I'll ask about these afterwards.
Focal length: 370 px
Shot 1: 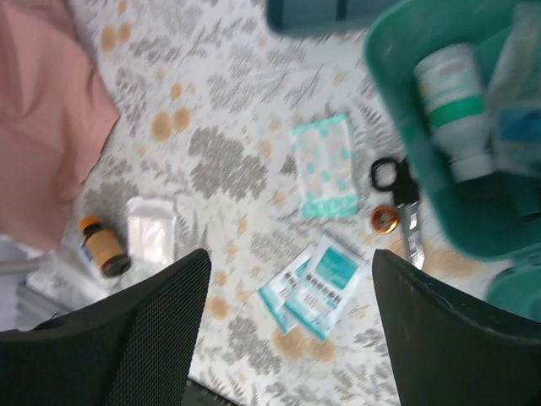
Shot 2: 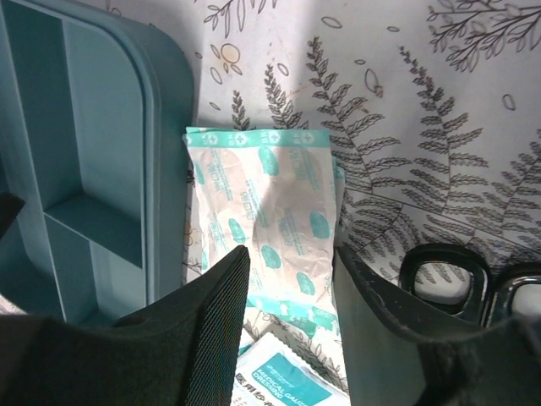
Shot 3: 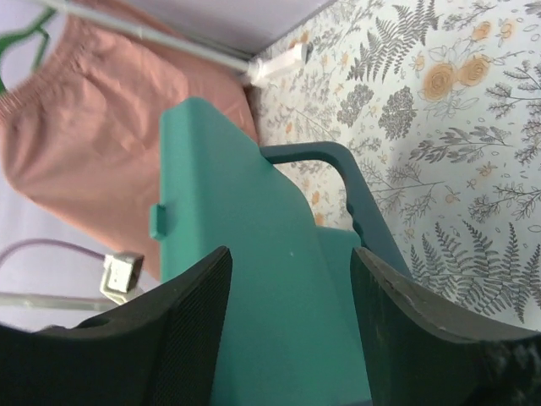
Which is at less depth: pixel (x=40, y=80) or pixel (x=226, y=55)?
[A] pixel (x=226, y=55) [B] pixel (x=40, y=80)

[B]

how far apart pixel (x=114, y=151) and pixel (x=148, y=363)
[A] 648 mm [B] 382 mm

[A]

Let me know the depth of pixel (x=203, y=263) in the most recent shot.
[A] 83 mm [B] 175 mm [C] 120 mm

[C]

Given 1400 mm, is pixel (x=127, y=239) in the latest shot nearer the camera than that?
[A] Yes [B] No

[A]

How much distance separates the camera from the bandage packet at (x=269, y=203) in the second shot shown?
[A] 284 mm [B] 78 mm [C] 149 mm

[C]

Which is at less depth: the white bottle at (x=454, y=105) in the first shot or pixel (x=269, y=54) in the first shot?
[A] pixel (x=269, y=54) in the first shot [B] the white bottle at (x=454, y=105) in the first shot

[B]

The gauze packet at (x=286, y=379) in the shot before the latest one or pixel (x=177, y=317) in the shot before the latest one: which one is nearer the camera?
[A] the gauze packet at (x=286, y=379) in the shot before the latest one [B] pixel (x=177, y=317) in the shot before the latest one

[B]

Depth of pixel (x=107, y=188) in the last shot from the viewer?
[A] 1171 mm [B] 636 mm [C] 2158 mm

[B]

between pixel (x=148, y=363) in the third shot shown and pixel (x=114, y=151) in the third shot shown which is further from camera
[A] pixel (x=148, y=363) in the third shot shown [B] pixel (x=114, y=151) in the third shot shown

[B]

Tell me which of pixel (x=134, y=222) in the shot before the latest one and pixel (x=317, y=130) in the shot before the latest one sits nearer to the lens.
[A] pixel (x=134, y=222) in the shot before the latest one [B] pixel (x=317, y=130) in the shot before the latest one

[B]

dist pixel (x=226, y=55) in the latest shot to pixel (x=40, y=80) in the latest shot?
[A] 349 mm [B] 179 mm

[A]

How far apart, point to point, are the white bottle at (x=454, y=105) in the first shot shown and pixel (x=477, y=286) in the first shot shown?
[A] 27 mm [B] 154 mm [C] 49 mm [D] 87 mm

[B]

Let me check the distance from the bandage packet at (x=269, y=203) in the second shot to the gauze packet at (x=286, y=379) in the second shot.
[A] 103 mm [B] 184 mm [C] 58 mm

[A]

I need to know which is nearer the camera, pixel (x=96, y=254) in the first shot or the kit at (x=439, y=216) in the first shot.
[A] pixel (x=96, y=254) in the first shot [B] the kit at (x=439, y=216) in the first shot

[B]

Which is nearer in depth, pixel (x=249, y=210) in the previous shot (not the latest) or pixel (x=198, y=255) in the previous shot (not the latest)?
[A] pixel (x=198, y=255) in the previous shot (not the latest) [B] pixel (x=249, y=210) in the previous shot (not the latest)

[B]

